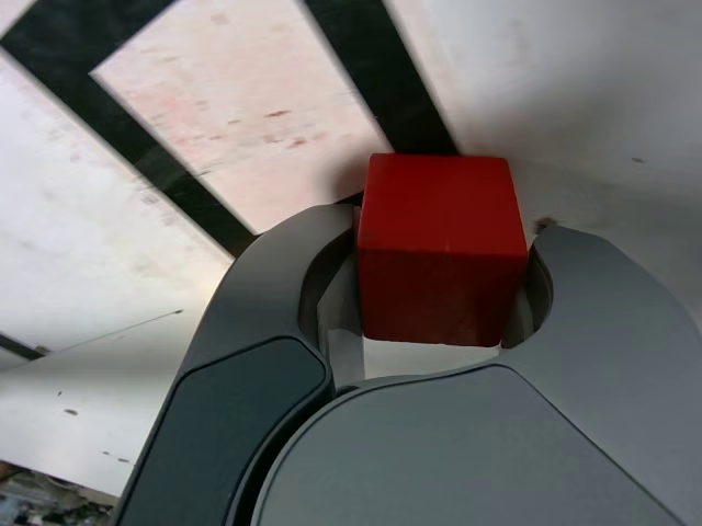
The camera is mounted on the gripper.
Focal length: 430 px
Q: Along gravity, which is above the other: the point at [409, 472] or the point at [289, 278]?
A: point at [409, 472]
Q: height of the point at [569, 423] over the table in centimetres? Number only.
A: 8.5
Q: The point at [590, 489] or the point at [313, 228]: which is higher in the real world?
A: point at [590, 489]
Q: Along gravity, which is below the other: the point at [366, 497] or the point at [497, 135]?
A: point at [497, 135]
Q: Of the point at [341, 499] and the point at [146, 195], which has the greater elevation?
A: point at [341, 499]
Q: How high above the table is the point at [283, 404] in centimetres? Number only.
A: 8.3
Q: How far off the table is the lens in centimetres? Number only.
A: 10.9
